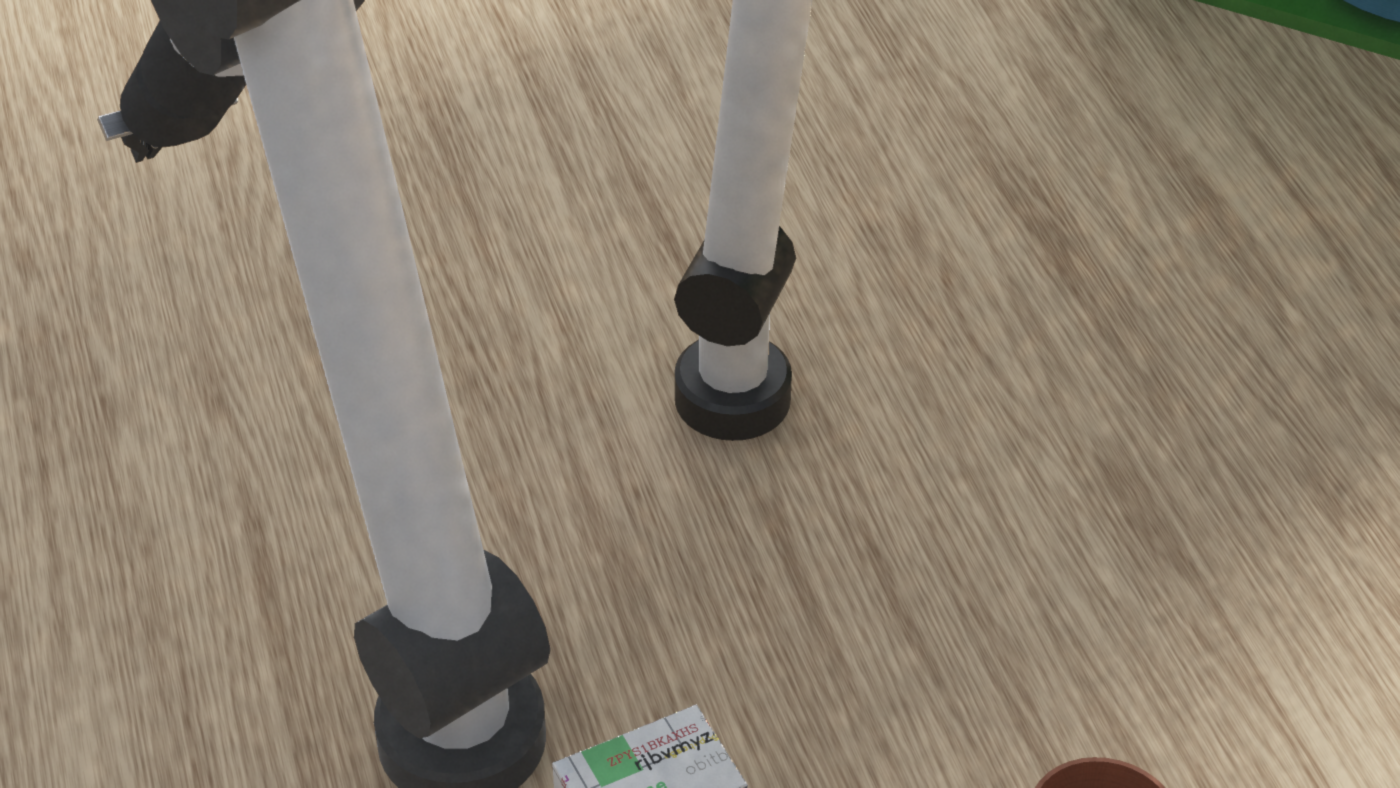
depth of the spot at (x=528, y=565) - 1.6 m
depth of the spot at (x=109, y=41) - 2.0 m
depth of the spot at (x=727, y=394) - 1.7 m
